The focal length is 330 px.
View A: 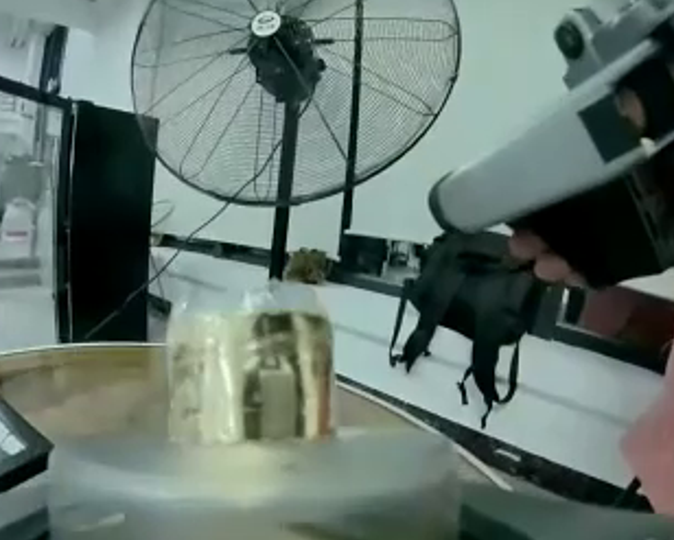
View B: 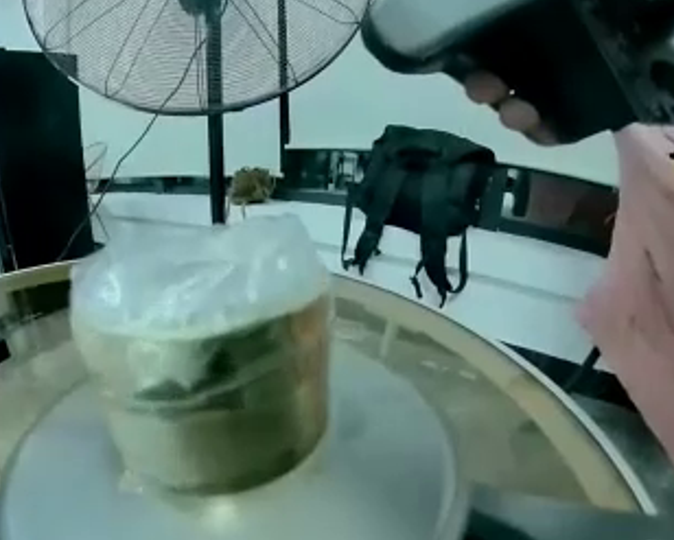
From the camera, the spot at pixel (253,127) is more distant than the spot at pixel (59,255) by 40.5 centimetres.
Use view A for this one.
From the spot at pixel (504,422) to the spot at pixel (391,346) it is 44.7 centimetres.
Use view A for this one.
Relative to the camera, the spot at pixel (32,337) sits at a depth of 84.9 centimetres.
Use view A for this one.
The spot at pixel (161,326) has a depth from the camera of 168.8 centimetres.
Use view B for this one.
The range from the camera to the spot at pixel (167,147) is 162.4 centimetres.
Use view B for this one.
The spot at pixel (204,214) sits 147.0 centimetres from the camera.
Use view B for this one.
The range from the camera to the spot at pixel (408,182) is 103.2 centimetres.
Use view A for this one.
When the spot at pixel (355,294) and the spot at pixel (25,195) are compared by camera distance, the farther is the spot at pixel (355,294).
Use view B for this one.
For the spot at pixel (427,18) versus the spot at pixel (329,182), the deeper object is the spot at pixel (329,182).
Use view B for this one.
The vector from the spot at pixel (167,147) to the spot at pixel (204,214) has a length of 54.6 centimetres.
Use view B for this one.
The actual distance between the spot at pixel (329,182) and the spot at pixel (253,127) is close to 43.9 centimetres.
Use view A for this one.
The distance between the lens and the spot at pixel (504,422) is 97.4 centimetres.
